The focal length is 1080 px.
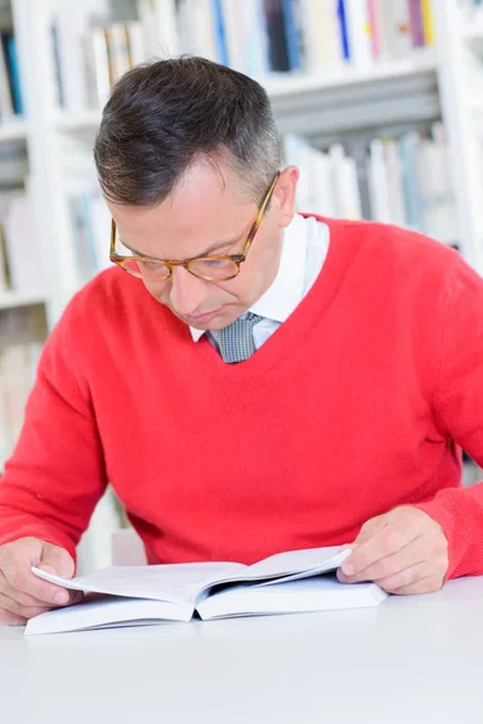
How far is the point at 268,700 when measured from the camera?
749 millimetres

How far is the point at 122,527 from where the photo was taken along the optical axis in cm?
260

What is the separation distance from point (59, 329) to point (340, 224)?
405 mm

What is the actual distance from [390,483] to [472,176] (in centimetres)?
120

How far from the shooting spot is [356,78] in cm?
237

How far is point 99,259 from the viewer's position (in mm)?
2537

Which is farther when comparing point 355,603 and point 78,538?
point 78,538

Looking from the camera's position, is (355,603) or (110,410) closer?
(355,603)

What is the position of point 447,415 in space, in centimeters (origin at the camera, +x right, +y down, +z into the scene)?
(24, 6, 126)

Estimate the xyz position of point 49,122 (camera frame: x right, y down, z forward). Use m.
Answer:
(-0.44, -0.55, 2.49)

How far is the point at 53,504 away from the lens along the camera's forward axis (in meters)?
1.40

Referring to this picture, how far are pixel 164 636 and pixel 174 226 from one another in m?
0.40

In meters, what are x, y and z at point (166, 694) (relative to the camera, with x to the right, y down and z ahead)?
(-0.06, 0.25, 0.80)

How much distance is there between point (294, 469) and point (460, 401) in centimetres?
22

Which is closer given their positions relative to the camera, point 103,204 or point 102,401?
point 102,401

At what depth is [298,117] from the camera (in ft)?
8.43

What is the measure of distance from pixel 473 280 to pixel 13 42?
65.5 inches

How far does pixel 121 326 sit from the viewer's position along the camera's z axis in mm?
1437

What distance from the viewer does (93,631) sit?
102cm

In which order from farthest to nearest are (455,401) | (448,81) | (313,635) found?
(448,81), (455,401), (313,635)

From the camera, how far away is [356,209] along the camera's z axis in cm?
244

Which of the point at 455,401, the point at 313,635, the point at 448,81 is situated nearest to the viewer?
the point at 313,635

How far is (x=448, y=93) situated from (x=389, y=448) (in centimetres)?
125
